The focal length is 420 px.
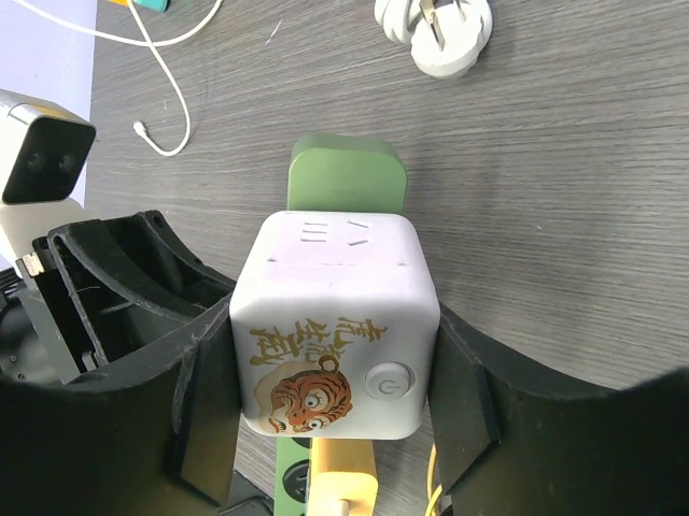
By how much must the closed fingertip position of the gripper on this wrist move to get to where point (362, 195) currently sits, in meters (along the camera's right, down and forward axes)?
(0.009, -0.041, 0.008)

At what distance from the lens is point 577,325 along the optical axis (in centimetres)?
19.3

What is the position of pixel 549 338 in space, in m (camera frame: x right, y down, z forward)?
(0.098, 0.039, 0.201)

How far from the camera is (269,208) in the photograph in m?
0.340

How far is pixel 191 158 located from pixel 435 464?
1.155ft

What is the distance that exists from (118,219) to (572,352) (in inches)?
9.14

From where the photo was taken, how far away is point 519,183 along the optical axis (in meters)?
0.211

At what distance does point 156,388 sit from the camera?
74 mm

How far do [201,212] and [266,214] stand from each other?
99 millimetres

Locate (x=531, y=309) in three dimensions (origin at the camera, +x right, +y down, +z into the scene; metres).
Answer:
(0.091, 0.025, 0.207)

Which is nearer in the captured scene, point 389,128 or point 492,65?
point 492,65

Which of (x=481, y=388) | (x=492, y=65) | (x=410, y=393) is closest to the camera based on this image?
(x=481, y=388)

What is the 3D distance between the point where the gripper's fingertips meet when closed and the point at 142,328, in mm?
89

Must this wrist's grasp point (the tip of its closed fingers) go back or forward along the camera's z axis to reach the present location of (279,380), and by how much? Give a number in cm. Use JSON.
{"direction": "back", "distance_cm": 3.5}

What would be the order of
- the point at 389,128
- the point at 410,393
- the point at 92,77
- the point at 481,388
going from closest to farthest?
1. the point at 481,388
2. the point at 410,393
3. the point at 389,128
4. the point at 92,77

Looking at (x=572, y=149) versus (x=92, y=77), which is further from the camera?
(x=92, y=77)

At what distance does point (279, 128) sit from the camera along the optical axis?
33.4 centimetres

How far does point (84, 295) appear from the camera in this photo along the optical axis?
0.167 m

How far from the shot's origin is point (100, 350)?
6.58 inches

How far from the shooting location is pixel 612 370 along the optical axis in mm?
184

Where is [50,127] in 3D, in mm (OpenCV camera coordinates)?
(-125, -55, 177)

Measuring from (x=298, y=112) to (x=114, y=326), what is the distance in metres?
0.210

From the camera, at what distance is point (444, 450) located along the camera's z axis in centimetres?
11.8

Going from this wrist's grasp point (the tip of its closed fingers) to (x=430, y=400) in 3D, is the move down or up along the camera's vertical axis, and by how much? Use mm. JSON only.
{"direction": "down", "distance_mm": 28}

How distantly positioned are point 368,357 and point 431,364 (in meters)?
0.020

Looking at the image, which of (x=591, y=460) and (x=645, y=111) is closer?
(x=591, y=460)

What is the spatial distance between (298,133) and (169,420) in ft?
0.887
